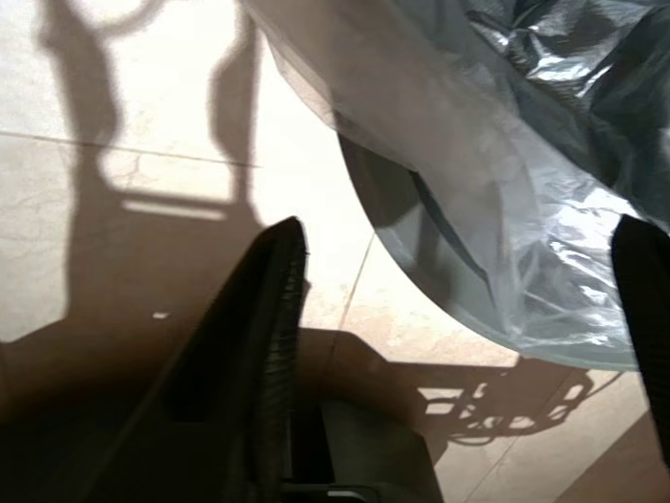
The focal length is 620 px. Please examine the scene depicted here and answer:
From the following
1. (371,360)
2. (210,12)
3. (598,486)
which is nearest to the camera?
(210,12)

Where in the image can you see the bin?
(450, 299)

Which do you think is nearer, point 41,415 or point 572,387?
point 41,415

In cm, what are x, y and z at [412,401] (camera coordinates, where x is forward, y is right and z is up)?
(74.0, 9.4, -18.0)

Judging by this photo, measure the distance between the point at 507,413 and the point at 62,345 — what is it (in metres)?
0.525

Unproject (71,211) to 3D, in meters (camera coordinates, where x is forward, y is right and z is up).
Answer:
(0.498, -0.200, 0.030)

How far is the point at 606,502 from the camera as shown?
1056 mm

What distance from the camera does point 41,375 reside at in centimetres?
63.0

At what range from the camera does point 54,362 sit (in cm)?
62.0

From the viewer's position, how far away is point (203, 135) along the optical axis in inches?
18.11

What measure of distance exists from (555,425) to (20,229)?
0.685 metres

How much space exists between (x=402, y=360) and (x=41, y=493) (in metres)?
0.356

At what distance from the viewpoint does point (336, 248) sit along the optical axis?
549 mm

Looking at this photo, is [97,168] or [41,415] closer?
[97,168]

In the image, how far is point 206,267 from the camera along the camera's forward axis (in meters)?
0.551

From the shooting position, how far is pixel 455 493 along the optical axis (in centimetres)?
94.8

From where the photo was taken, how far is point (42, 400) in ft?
2.156

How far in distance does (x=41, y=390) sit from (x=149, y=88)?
367 millimetres
